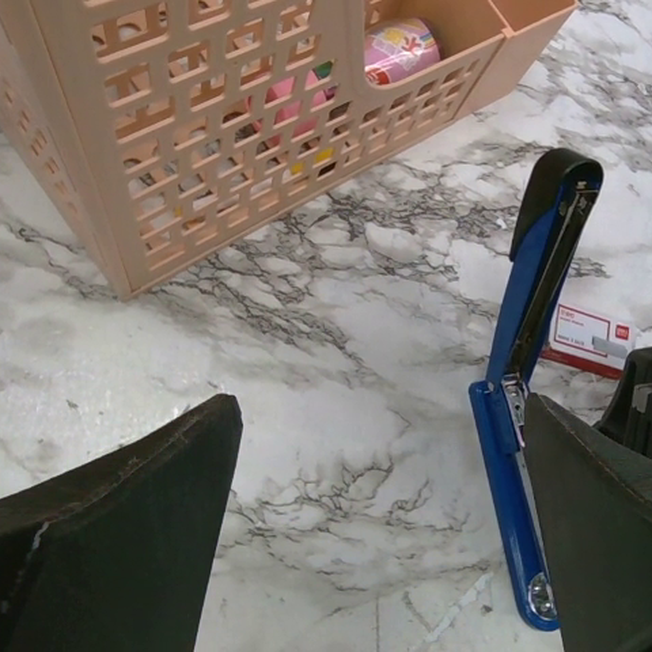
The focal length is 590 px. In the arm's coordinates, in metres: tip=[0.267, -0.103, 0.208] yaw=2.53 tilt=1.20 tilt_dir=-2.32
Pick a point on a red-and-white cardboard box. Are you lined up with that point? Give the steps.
Red-and-white cardboard box: pixel (588, 345)
Spot straight below the gripper: (279, 468)
Error right in the picture ≈ 0.196 m
Error up in the picture ≈ 0.083 m
Picture right, in the arm's axes = (cos(yaw), sin(yaw)) = (cos(2.53), sin(2.53)) = (-0.819, 0.574)
Picture up, in the arm's axes = (-sin(yaw), cos(yaw)) = (-0.574, -0.819)
Move = error right × picture right + error up × picture up = 0.196 × (-0.819, 0.574) + 0.083 × (-0.574, -0.819) = (-0.208, 0.045) m
New position = tip + move = (0.267, -0.103) + (-0.208, 0.045) = (0.059, -0.058) m
Distance to move = √((-0.208)² + 0.045²) = 0.213 m
Lined up (within 0.02 m)? 0.213 ≥ 0.02, so no
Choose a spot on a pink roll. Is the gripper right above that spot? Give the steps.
Pink roll: pixel (401, 48)
Spot straight below the gripper: (279, 468)
Error right in the picture ≈ 0.051 m
Error up in the picture ≈ 0.251 m
Picture right, in the arm's axes = (cos(yaw), sin(yaw)) = (cos(2.53), sin(2.53)) = (-0.819, 0.574)
Picture up, in the arm's axes = (-sin(yaw), cos(yaw)) = (-0.574, -0.819)
Move = error right × picture right + error up × picture up = 0.051 × (-0.819, 0.574) + 0.251 × (-0.574, -0.819) = (-0.186, -0.176) m
New position = tip + move = (0.267, -0.103) + (-0.186, -0.176) = (0.081, -0.279) m
Distance to move = √((-0.186)² + (-0.176)²) = 0.256 m
Lined up (within 0.02 m)? 0.256 ≥ 0.02, so no
